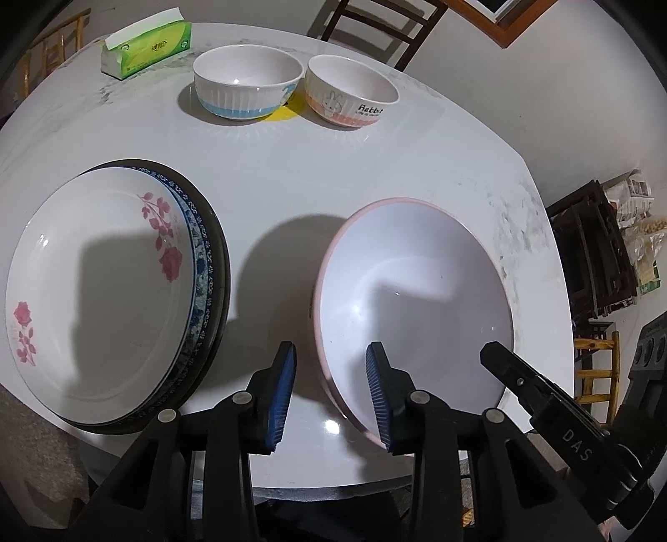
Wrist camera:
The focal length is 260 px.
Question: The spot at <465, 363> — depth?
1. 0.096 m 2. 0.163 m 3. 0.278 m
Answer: 2.

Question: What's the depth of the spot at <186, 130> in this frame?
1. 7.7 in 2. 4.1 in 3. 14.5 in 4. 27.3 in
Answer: 1.

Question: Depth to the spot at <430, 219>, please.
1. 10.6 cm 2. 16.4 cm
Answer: 2.

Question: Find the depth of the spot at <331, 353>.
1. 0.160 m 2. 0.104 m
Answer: 1.

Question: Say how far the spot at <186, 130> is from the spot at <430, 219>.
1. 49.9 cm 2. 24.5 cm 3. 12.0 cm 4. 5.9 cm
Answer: 2.

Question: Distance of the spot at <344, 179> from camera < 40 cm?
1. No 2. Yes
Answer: 2.

